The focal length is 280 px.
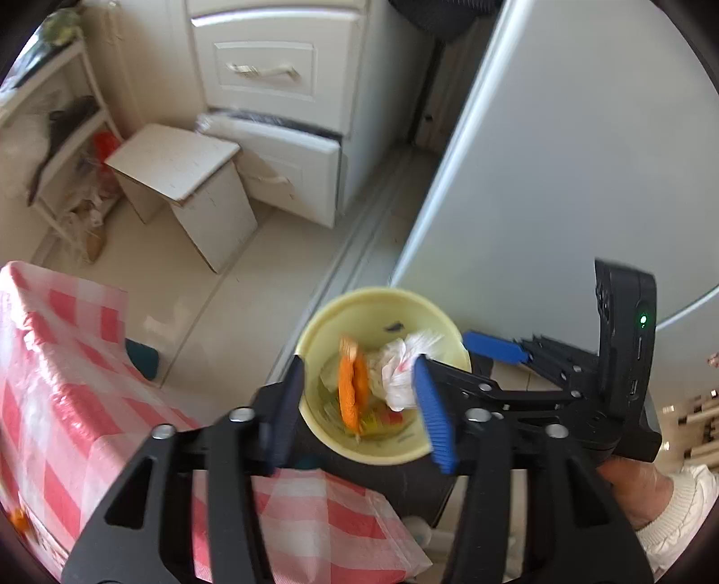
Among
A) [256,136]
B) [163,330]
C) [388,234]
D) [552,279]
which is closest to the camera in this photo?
[552,279]

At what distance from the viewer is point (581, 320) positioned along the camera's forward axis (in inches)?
12.32

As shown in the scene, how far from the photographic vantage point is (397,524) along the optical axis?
203mm

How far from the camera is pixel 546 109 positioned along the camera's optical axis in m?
0.13

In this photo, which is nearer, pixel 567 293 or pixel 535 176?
pixel 535 176

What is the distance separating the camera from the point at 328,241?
68.3cm

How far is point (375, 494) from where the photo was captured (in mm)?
276

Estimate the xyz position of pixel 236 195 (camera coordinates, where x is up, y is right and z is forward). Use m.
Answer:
(0.213, -0.267, 0.547)

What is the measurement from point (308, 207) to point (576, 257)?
1.620ft

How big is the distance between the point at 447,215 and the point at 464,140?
9.3cm

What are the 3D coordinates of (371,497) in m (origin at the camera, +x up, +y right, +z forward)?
(-0.245, 0.017, 0.264)

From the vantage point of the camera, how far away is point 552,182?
181 millimetres

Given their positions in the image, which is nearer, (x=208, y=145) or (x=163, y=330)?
(x=208, y=145)

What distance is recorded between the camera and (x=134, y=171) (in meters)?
0.40

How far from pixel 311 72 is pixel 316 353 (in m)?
0.41

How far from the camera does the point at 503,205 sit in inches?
9.09

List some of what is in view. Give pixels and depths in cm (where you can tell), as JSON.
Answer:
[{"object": "white boxy stool", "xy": [179, 179], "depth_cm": 40.0}, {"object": "round bin", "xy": [314, 324], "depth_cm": 32.5}, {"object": "tall grey-white appliance", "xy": [561, 157], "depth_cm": 15.7}, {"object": "crumpled white plastic bag", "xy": [404, 364]}, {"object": "bench", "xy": [67, 359]}]

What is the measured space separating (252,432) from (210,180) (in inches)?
19.66
